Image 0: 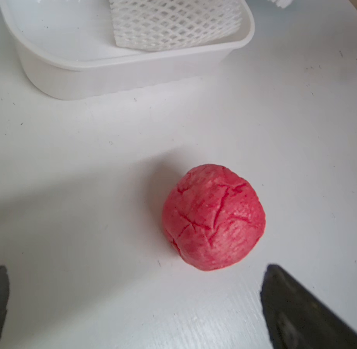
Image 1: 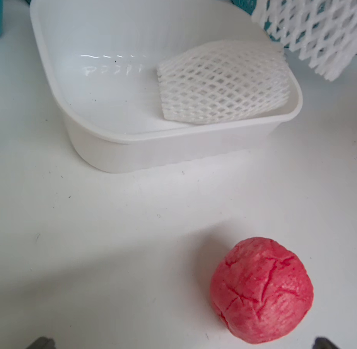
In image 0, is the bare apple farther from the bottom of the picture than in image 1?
yes
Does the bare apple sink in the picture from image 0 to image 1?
yes
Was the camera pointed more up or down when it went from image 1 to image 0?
down
